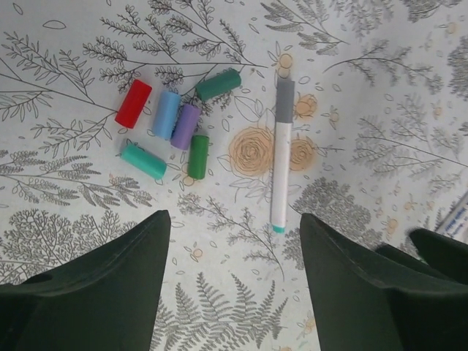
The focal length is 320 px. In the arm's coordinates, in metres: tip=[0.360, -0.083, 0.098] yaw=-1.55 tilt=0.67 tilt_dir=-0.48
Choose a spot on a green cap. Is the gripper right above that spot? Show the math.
Green cap: at (199, 142)
Where the gripper would land: (196, 172)
Gap right in the picture ≈ 0.003 m
Gap up in the picture ≈ 0.021 m
Picture right, in the arm's axes = (cos(yaw), sin(yaw)) = (cos(-1.55), sin(-1.55)) = (0.021, -1.000)
Picture up, in the arm's axes = (-sin(yaw), cos(yaw)) = (1.000, 0.021)
Move = gap right * picture right + gap up * picture up = 0.003 * (0.021, -1.000) + 0.021 * (1.000, 0.021) = (0.021, -0.003) m
Goal = tip + move = (0.360, -0.083) + (0.021, -0.003) = (0.381, -0.086) m
Length of the move = sqrt(0.021^2 + (-0.003)^2) = 0.021 m
Lined up (within 0.02 m)? 0.021 >= 0.02, so no
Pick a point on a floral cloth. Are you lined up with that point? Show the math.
Floral cloth: at (419, 73)
Where the gripper would land: (196, 172)
Gap right in the picture ≈ 0.204 m
Gap up in the picture ≈ 0.071 m
Picture right, in the arm's axes = (cos(yaw), sin(yaw)) = (cos(-1.55), sin(-1.55)) = (0.021, -1.000)
Picture up, in the arm's axes = (-sin(yaw), cos(yaw)) = (1.000, 0.021)
Move = gap right * picture right + gap up * picture up = 0.204 * (0.021, -1.000) + 0.071 * (1.000, 0.021) = (0.075, -0.203) m
Goal = tip + move = (0.360, -0.083) + (0.075, -0.203) = (0.435, -0.286) m
Length of the move = sqrt(0.075^2 + (-0.203)^2) = 0.216 m
Lined up (within 0.02 m)? 0.216 >= 0.02, so no
